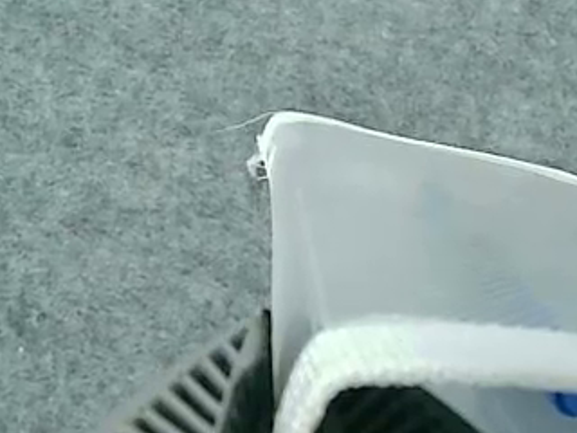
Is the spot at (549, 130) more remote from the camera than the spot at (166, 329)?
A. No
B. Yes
B
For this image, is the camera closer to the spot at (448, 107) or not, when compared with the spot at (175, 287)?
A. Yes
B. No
B
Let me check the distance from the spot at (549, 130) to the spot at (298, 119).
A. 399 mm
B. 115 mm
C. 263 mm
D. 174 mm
B
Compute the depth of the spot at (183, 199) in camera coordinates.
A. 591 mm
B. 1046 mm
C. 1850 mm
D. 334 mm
D
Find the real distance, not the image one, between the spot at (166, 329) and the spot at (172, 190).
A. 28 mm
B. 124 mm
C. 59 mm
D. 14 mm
C
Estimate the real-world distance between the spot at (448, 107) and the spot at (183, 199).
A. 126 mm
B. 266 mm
A
